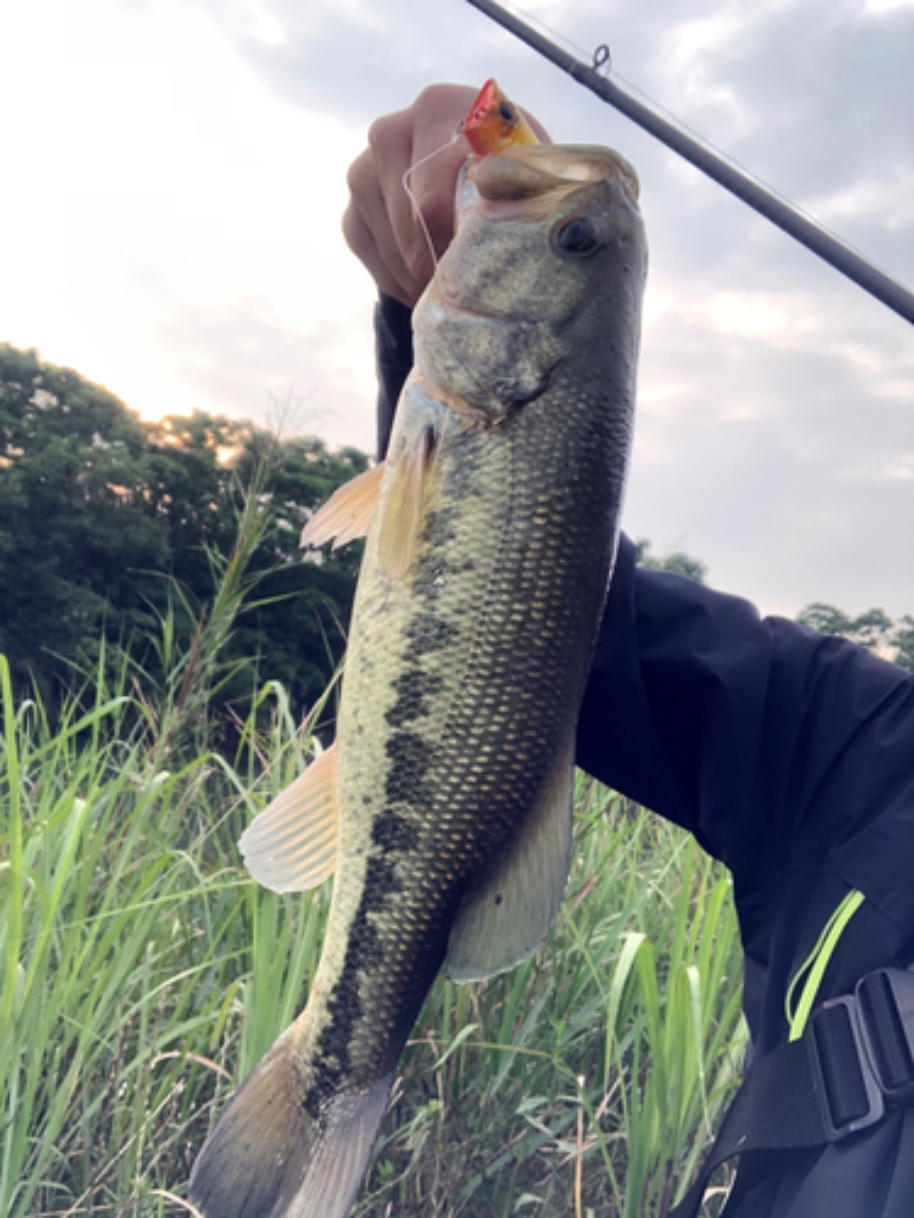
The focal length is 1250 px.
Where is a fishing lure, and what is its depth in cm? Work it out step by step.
Position in the image: (495, 123)
Edges: (476, 98), (517, 147)
Size in the image = √((517 − 476)² + (147 − 98)²) = 64 px
Actual size ≈ 2.6 cm
Distance = focal length × actual size / size in the image = 1250 × 2.6 / 64 = 50.8 cm
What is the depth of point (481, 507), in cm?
51.2
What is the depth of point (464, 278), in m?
0.536
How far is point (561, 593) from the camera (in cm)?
50.2
